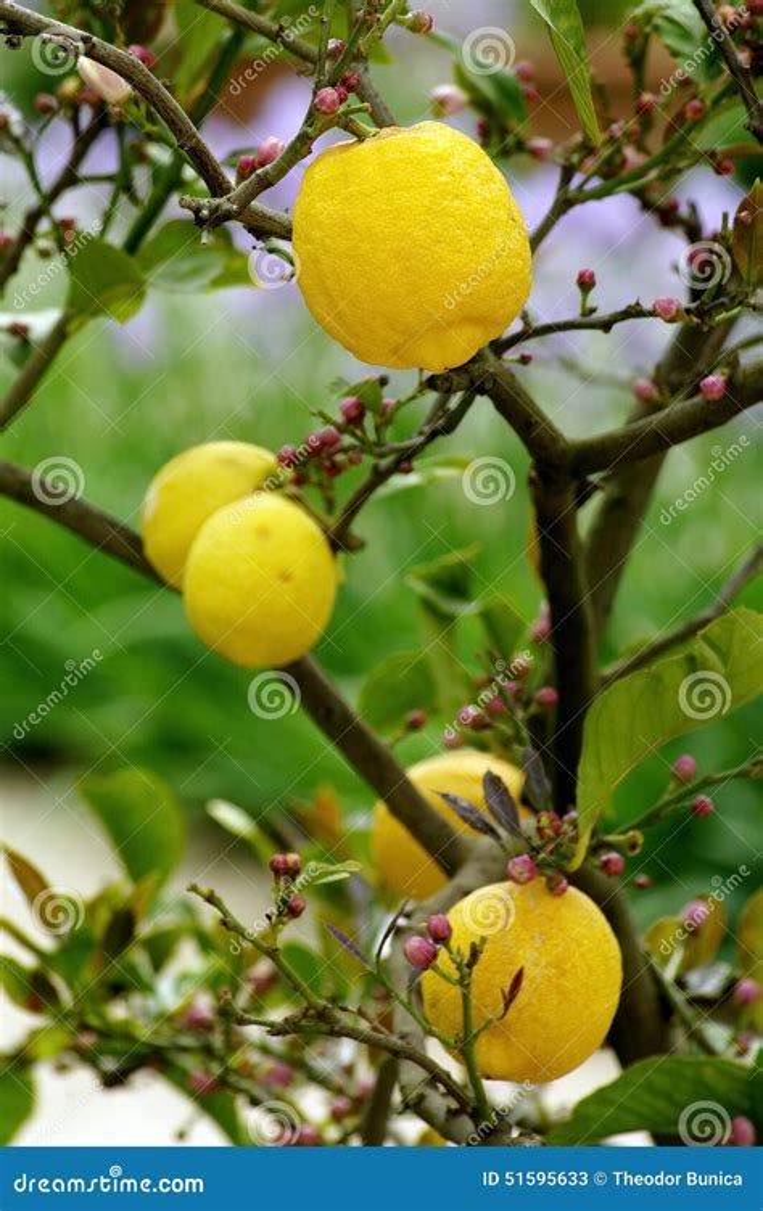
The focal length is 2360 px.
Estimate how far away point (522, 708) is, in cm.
94.7
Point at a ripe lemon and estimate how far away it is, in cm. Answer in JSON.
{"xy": [409, 248], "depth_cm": 69.2}
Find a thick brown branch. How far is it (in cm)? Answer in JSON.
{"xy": [567, 623], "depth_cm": 86.7}
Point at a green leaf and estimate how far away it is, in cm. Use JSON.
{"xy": [664, 1102], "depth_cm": 79.5}
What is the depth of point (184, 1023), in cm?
105.1
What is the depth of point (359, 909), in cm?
105.6
